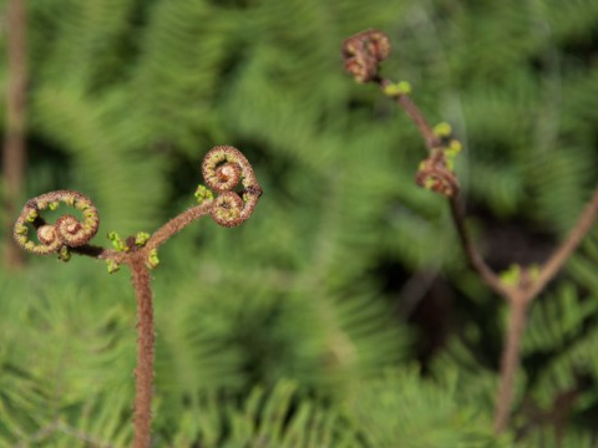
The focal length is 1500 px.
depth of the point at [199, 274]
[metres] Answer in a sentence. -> The z-distance from the camera to the point at [199, 274] is 0.401 metres.
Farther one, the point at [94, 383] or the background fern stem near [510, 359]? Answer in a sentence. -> Of the point at [94, 383] and the background fern stem near [510, 359], the more distant from the viewpoint is the background fern stem near [510, 359].
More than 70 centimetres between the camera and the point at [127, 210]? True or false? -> false
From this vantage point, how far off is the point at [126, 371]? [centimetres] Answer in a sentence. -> Relative to the camera, the point at [126, 371] sits at a depth of 30.5 centimetres.
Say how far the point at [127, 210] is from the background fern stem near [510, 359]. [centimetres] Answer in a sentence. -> The point at [127, 210] and the background fern stem near [510, 359] sit about 12.4 centimetres from each other.
